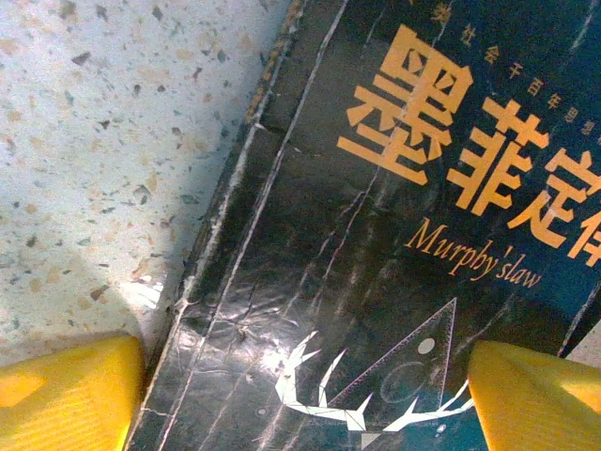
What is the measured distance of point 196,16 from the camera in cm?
7.2

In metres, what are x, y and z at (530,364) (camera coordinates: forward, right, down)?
(0.076, 0.048, 0.029)

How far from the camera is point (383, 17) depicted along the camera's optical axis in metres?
0.07

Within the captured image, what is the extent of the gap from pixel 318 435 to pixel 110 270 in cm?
7.7

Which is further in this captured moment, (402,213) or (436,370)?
(436,370)

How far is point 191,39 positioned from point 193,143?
2.1 cm

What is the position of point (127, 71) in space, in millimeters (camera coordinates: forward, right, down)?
(72, -35, -30)

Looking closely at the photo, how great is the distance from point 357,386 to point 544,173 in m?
0.08

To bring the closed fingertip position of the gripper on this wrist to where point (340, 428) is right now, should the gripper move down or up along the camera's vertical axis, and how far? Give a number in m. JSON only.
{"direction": "down", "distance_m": 0.028}

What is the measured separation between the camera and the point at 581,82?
0.09 metres

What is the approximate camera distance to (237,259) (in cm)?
7.6

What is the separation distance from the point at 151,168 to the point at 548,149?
0.10 metres

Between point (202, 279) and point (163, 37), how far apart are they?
49mm

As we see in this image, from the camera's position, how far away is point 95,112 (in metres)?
0.07

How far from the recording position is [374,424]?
0.382 feet

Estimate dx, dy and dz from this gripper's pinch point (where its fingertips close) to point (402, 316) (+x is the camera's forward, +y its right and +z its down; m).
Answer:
(0.006, 0.027, -0.009)

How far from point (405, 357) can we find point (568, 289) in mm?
61

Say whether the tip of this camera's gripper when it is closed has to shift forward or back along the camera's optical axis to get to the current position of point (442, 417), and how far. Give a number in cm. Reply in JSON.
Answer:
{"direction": "forward", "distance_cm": 3.6}

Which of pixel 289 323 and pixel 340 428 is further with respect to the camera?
pixel 340 428

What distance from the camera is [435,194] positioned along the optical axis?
8.7 centimetres

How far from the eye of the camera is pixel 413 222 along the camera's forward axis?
0.09 meters

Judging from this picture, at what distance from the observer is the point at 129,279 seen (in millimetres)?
89

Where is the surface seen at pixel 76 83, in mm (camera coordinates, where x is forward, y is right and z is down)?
(70, -43, -28)

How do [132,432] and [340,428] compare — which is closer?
[132,432]

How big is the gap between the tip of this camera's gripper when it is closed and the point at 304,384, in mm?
10
